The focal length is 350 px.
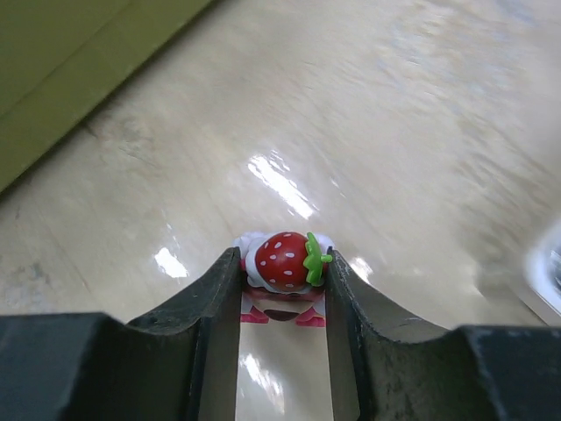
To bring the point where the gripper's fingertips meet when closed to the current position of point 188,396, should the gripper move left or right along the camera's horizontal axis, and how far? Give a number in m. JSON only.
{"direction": "left", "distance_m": 0.017}

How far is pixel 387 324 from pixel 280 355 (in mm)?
135

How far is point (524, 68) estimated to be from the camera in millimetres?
213

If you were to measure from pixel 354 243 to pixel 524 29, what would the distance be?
177 millimetres

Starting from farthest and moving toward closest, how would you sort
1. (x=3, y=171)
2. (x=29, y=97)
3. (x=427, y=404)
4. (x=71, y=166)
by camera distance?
(x=71, y=166)
(x=3, y=171)
(x=29, y=97)
(x=427, y=404)

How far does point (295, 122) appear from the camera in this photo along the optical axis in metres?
0.216

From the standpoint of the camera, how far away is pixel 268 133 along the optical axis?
0.216 m

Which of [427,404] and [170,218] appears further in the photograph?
[170,218]

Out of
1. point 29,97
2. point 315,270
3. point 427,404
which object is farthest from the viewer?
point 29,97

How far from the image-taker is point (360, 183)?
8.12 inches

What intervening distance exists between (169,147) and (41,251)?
0.335 ft

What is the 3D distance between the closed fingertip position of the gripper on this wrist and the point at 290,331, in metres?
0.064

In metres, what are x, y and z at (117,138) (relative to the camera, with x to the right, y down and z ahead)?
(-0.111, -0.051, 0.223)

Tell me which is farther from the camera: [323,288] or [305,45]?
[305,45]

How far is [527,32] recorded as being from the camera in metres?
0.217

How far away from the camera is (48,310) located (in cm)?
20.5

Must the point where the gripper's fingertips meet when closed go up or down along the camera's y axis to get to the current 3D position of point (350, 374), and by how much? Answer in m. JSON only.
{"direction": "down", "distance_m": 0.019}

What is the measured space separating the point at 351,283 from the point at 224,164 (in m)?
0.137

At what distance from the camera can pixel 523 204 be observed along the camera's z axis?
0.197 metres

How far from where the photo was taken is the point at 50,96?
6.87 inches

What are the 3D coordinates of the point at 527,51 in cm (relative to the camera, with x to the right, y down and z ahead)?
(15.1, -10.4, 21.5)

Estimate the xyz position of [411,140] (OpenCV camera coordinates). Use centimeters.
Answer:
(7.5, -4.6, 20.9)

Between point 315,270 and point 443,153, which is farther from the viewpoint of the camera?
point 443,153

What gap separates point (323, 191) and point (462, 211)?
0.082 m

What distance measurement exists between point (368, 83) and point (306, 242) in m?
0.138

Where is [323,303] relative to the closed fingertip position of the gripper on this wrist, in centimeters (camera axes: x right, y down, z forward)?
(1.7, 2.0, 0.1)

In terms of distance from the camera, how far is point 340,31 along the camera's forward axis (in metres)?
0.227
